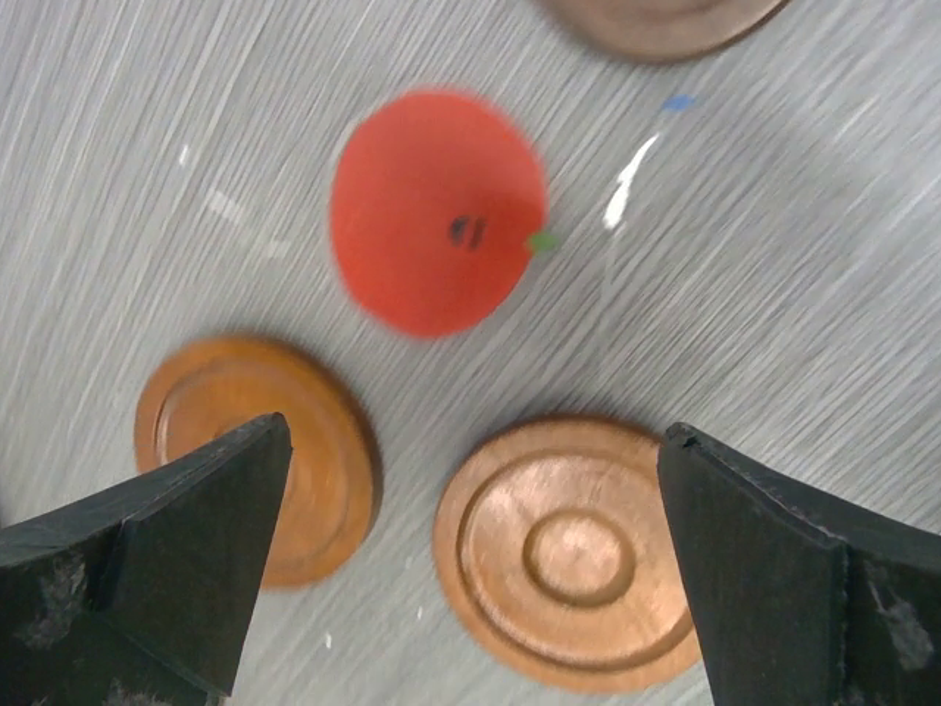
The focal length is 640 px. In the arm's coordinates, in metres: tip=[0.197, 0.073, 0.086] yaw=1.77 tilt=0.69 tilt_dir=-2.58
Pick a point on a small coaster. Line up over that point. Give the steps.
Small coaster: pixel (649, 30)
Going straight down, the gripper lands at: (538, 361)
Offset right in the image ≈ 0.032 m
Offset up in the image ≈ 0.104 m
Image right, in the arm's axes = (cos(yaw), sin(yaw)) = (cos(1.77), sin(1.77)) = (-0.198, 0.980)
Image up, in the arm's axes = (-sin(yaw), cos(yaw)) = (-0.980, -0.198)
Move = offset right · image right + offset up · image up = 0.032 · (-0.198, 0.980) + 0.104 · (-0.980, -0.198) = (-0.108, 0.011) m
Target = tip + move = (0.197, 0.073) + (-0.108, 0.011) = (0.089, 0.084) m
Length of the move = √((-0.108)² + 0.011²) = 0.109 m
Lined up before the move (within 0.02 m)? 0.109 ≥ 0.02, so no
